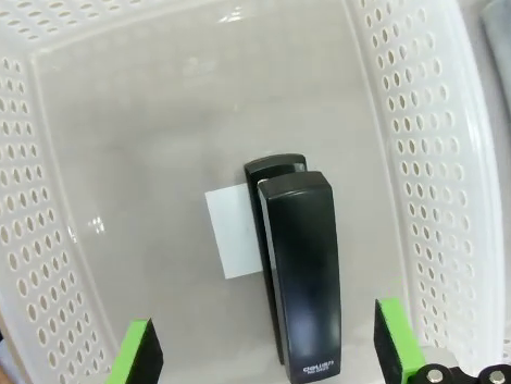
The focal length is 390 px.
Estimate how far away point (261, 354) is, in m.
0.23
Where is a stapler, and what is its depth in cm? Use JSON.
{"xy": [293, 267], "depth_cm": 16.3}
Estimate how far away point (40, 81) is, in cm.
19.3
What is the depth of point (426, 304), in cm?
21.5
